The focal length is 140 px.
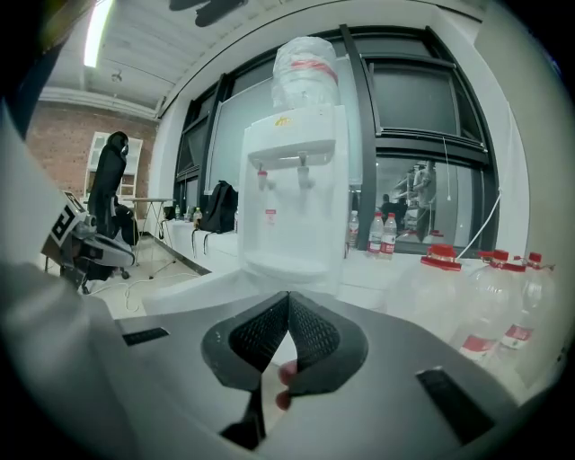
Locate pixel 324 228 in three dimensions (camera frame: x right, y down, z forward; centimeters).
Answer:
(8.4, 0.9, 30.5)

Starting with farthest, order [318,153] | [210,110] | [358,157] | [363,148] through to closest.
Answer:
[210,110] > [358,157] > [363,148] > [318,153]

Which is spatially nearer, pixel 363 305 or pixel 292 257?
pixel 292 257

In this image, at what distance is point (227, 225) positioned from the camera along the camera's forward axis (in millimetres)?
1117

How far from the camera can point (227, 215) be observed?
3.650 ft

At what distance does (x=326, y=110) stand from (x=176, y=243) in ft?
5.74

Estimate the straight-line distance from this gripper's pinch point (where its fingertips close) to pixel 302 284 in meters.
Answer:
0.22

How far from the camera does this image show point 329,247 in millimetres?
292

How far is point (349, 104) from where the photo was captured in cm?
74.4

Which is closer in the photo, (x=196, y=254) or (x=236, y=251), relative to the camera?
(x=236, y=251)

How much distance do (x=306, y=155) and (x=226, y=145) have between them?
56.78 inches

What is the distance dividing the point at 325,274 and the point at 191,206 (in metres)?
2.15

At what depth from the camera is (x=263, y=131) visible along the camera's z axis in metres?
0.33

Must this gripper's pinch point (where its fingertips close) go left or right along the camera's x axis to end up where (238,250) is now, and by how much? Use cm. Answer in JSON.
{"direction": "left", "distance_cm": 14.4}

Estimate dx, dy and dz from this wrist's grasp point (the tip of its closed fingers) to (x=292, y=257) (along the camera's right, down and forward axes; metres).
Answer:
(0.018, 0.031, 0.237)

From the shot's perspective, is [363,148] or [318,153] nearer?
[318,153]

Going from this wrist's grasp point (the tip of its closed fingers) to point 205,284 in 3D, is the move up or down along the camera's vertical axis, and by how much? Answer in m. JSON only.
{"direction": "down", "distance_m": 0.099}

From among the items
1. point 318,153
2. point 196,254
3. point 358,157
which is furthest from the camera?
point 196,254

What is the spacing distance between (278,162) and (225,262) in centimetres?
79.0

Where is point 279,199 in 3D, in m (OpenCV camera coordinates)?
(-0.022, -0.067, 0.357)

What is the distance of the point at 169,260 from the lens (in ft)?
4.01

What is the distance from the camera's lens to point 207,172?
1.46 meters

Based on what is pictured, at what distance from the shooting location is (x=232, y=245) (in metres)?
0.83

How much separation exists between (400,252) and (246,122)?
1.70 metres

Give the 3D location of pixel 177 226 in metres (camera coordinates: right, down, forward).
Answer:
(-1.212, 0.022, 1.246)

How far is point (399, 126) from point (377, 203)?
1.753 feet

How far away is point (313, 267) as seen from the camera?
0.975 ft
